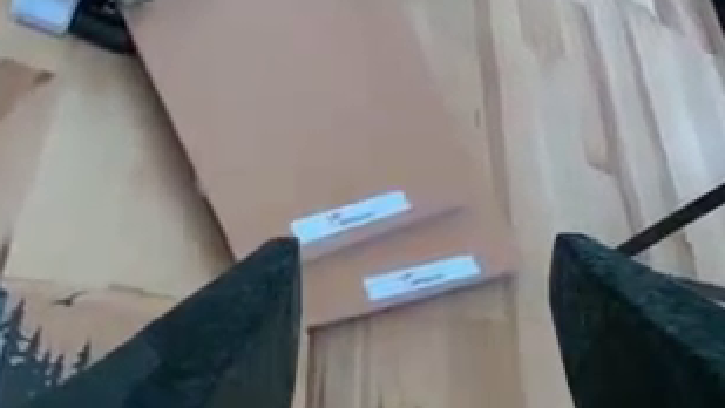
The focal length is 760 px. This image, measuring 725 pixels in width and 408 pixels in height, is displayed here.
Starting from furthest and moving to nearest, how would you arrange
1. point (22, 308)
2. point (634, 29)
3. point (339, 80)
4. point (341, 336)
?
point (634, 29)
point (339, 80)
point (341, 336)
point (22, 308)

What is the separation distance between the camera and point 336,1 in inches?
19.97

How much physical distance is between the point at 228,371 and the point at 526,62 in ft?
1.77

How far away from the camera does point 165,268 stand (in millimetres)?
358

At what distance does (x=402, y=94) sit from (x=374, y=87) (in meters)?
0.02

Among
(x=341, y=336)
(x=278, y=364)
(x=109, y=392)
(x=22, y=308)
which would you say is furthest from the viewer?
(x=341, y=336)

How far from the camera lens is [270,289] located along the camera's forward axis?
85 millimetres

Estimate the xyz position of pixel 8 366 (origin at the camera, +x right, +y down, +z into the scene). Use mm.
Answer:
(-140, 64, 306)

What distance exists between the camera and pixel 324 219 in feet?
1.36

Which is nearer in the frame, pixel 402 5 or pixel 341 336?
pixel 341 336

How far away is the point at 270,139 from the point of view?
16.70 inches

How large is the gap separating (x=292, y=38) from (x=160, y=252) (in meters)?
0.17

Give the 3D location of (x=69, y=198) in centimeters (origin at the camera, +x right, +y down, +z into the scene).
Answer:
(-13.5, -0.3, 35.2)

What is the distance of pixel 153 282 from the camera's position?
1.155 feet

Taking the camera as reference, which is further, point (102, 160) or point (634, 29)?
point (634, 29)

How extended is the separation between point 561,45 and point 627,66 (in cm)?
7.4

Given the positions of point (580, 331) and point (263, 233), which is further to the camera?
point (263, 233)

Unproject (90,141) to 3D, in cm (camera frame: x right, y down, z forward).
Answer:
(-13.3, -3.1, 37.1)

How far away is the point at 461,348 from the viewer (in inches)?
16.43

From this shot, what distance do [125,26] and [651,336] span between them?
15.06 inches

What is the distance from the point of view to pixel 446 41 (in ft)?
1.78

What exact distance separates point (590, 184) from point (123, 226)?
0.33 meters

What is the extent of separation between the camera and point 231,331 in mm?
75
